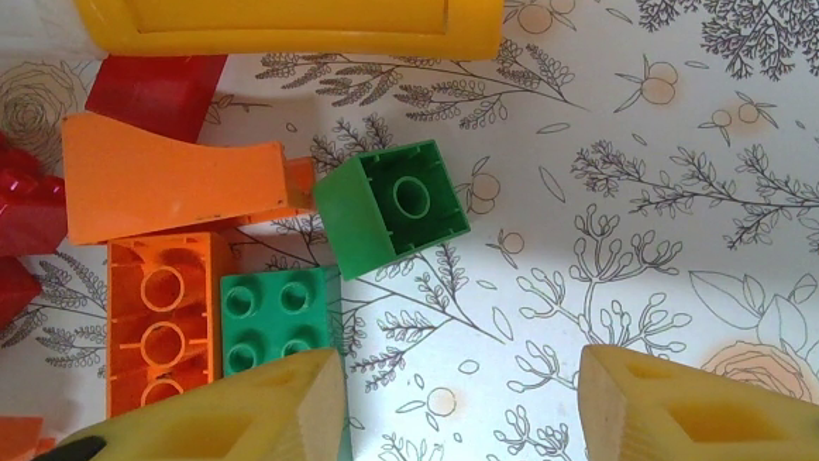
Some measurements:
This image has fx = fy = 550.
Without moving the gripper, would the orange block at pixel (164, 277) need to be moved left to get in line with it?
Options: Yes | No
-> No
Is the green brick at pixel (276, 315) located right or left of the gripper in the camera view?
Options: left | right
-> left
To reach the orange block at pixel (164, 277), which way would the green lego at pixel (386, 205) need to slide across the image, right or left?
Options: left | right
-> left
